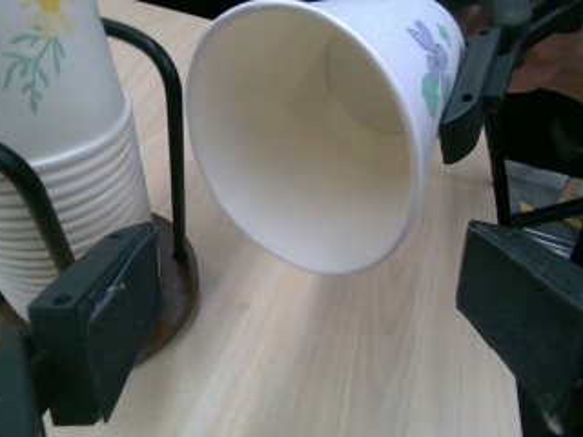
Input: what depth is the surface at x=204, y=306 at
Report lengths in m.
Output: 0.218 m.
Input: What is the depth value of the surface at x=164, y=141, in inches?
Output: 12.6 in.
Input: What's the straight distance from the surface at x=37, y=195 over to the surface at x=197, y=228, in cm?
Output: 15.4 cm.
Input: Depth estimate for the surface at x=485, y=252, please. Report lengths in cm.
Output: 7.9 cm.
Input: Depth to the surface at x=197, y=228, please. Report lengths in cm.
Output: 25.8 cm.
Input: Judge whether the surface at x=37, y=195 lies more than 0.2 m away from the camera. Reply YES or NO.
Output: NO.
